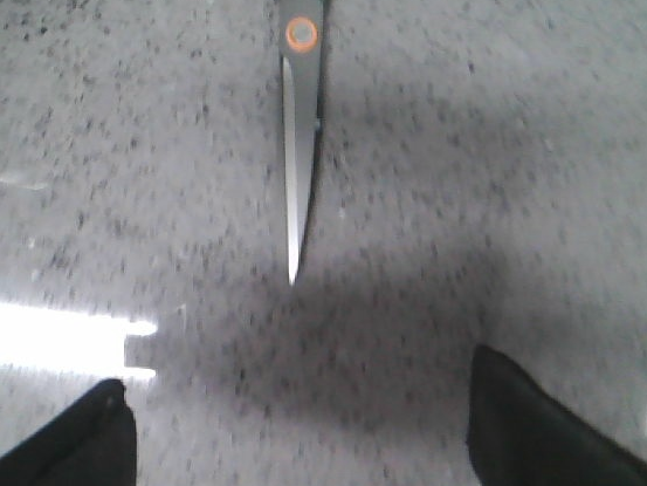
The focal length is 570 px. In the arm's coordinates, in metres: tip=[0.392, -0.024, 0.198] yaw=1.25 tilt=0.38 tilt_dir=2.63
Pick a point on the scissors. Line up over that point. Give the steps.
Scissors: pixel (300, 143)
Going straight down, the gripper lands at: (287, 354)
Gap right in the image ≈ 0.005 m
Gap up in the image ≈ 0.073 m
Image right, in the arm's axes = (cos(yaw), sin(yaw)) = (cos(1.25), sin(1.25)) = (0.315, 0.949)
Image up, in the arm's axes = (-sin(yaw), cos(yaw)) = (-0.949, 0.315)
Move = gap right × image right + gap up × image up = 0.005 × (0.315, 0.949) + 0.073 × (-0.949, 0.315) = (-0.068, 0.028) m
New position = tip + move = (0.392, -0.024) + (-0.068, 0.028) = (0.324, 0.004) m
Distance to move = √((-0.068)² + 0.028²) = 0.074 m
Lined up before moving (within 0.02 m)? 0.074 ≥ 0.02, so no
